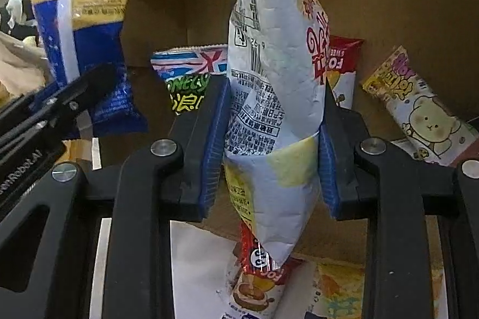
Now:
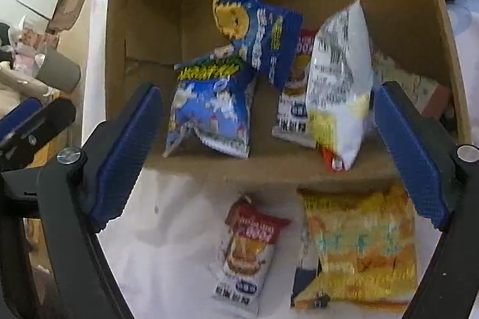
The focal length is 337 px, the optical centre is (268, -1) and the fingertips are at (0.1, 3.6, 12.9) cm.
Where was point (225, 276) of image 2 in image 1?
[231, 308]
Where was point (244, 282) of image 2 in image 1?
[251, 316]
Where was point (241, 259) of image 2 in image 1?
[248, 294]
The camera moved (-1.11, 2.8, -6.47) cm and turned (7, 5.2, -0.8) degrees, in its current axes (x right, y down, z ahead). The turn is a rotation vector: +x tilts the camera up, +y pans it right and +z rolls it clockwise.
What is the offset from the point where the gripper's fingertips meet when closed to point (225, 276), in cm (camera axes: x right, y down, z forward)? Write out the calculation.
Match in image 1: (231, 308)
Lens distortion: too large to triangulate
Depth ≈ 20.4 cm
Right of the camera ≈ -3.4 cm
Down from the camera ≈ 22.7 cm
Offset = (right, down, depth) - fingertips = (-3.4, 22.7, 20.4) - (0.1, 3.6, 12.9) = (-3.5, 19.1, 7.5) cm
Would the fingertips close on that exact spot? no
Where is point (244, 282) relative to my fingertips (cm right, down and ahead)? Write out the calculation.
Match in image 1: (251, 316)
Lens distortion: too large to triangulate
Depth ≈ 19.7 cm
Right of the camera ≈ -1.8 cm
Down from the camera ≈ 22.7 cm
Offset = (right, down, depth) - fingertips = (-1.8, 22.7, 19.7) - (0.1, 3.6, 12.9) = (-1.9, 19.1, 6.8) cm
Would the fingertips close on that exact spot? no
